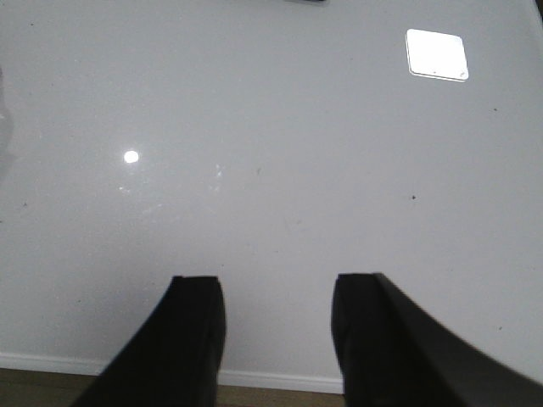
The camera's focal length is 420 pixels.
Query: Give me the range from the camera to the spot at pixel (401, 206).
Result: About 39.7 centimeters.
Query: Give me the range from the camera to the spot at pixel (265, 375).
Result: About 31.5 centimeters.
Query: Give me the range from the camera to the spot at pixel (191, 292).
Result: About 10.1 centimeters.
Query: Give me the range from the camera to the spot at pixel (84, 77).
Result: About 42.1 centimeters.
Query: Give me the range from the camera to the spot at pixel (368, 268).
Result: About 36.4 centimeters.
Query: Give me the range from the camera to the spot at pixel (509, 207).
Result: About 41.2 centimeters.
